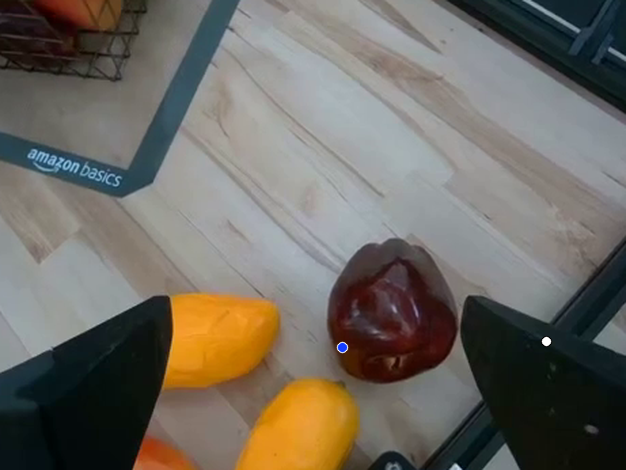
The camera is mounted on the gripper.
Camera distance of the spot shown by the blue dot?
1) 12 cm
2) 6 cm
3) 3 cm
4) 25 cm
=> 4
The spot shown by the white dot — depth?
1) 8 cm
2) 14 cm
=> 1
